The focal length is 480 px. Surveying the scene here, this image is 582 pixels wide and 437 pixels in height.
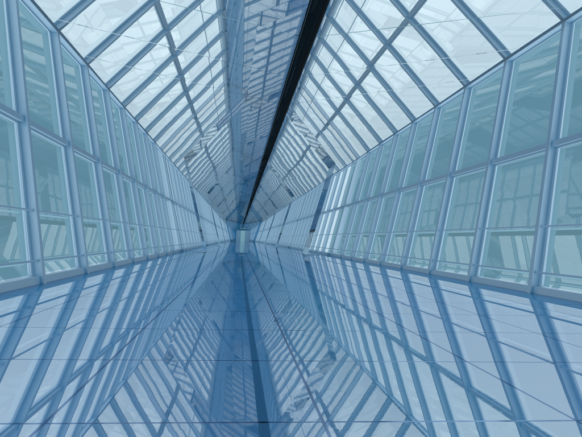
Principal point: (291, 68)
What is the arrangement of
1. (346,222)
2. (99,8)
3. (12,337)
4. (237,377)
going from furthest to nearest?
1. (346,222)
2. (99,8)
3. (12,337)
4. (237,377)

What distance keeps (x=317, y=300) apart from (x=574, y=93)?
43.4 m

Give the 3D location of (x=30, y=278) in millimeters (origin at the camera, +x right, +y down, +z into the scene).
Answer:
(-3331, 2683, 6151)

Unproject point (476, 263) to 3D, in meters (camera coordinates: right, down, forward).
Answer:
(3.47, 3.66, 9.02)

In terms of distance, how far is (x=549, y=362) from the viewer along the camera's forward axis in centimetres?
285

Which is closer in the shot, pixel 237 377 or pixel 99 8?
pixel 237 377

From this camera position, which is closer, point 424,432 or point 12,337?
point 424,432

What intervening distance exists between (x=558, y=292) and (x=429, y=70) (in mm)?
4899

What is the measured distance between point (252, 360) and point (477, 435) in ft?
4.42

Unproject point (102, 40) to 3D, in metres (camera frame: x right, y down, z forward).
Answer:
(-3.77, -0.55, 9.63)

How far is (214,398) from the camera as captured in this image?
205 centimetres

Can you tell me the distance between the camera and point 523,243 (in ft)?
108

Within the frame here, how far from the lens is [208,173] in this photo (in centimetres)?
2780

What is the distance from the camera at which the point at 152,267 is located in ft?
34.3

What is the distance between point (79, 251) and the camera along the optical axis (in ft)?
27.5

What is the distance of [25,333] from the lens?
3.25 m

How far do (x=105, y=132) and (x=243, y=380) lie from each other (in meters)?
27.5

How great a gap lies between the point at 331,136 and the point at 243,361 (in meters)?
13.6

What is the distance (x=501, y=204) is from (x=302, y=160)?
19.2 metres

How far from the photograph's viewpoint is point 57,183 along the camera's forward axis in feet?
82.0

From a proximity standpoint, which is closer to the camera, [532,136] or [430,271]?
[430,271]

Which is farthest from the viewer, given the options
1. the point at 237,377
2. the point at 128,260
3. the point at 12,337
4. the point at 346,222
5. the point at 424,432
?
the point at 346,222

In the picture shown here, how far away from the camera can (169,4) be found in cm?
731
